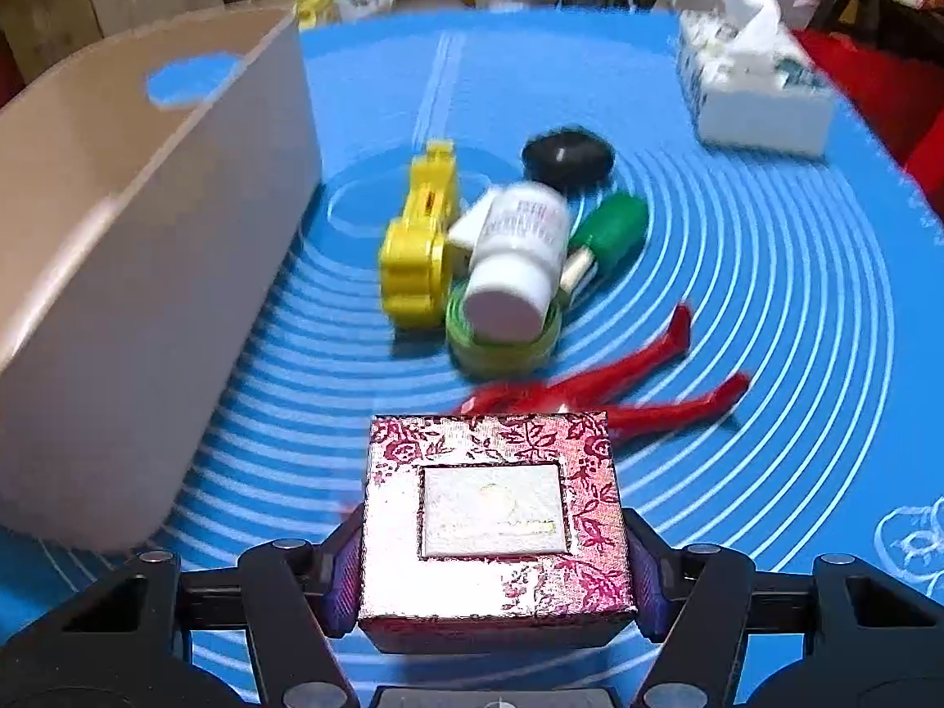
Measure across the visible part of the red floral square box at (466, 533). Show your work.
True size ~ 5.0 cm
Edge pixels: (364, 535), (624, 531)
Size in the image = sqrt((624 - 364)**2 + (535 - 531)**2) = 260 px
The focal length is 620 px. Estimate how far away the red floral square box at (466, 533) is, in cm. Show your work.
Distance = focal length * true size / size in the image = 620 * 5.0 / 260 = 11.9 cm
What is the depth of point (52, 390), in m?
0.143
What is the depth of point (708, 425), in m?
0.242
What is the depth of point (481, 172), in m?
0.360
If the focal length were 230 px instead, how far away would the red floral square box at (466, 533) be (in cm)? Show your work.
Distance = focal length * true size / size in the image = 230 * 5.0 / 260 = 4.4 cm
